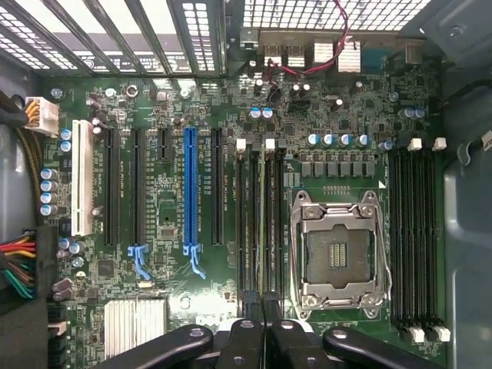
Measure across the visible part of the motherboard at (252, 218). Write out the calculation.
Physical size ~ 31.4 cm
Edge pixels: (47, 223), (440, 214)
Size in pixels = sqrt((440 - 47)**2 + (223 - 214)**2) = 393 px
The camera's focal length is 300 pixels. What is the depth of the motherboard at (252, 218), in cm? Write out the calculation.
Distance = focal length * physical size / size in pixels = 300 * 31.4 / 393 = 24.0 cm
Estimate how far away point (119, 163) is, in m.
0.236
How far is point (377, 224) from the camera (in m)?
0.242
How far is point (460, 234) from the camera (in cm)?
23.8
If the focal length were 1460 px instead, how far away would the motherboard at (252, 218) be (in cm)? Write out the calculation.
Distance = focal length * physical size / size in pixels = 1460 * 31.4 / 393 = 116.7 cm
